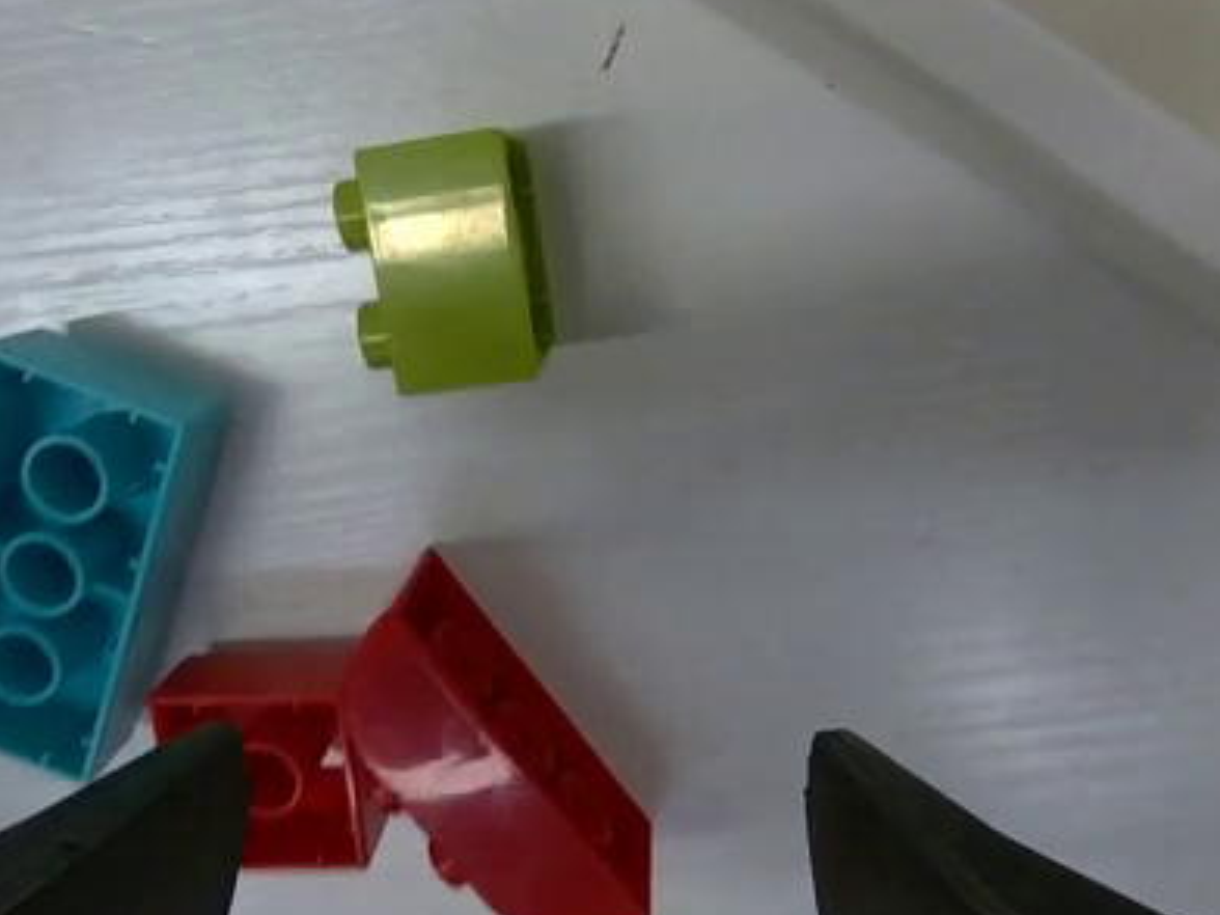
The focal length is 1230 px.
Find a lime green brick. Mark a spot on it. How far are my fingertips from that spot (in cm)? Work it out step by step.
Where the fingertips would meet: pixel (521, 755), depth ~ 14.9 cm
Lime green brick: pixel (440, 210), depth ~ 15.3 cm
Ahead = object depth - fingertip depth = 15.3 - 14.9 = 0.4 cm
Right of the fingertips ~ -1.0 cm
Down from the fingertips ~ -6.8 cm
Total distance = sqrt(ahead**2 + right**2 + down**2) = sqrt(0.4**2 + (-1.0)**2 + (-6.8)**2) = 6.9 cm
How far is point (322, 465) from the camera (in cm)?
19.6
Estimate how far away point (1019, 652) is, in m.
0.20
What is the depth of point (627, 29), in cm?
17.1
